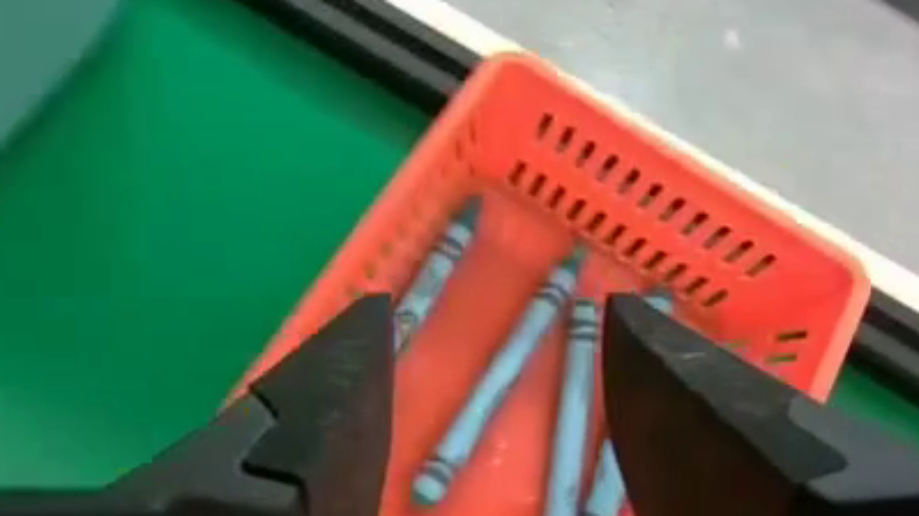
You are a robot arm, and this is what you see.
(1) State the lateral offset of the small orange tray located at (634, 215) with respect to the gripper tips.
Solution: Something like 4.4 cm to the right.
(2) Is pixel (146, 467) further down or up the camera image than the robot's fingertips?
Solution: In the camera image, pixel (146, 467) appears further down.
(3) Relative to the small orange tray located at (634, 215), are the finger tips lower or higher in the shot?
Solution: The finger tips are lower in the shot.
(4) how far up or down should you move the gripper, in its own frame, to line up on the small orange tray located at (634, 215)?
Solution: Move the gripper 2.2 cm down.
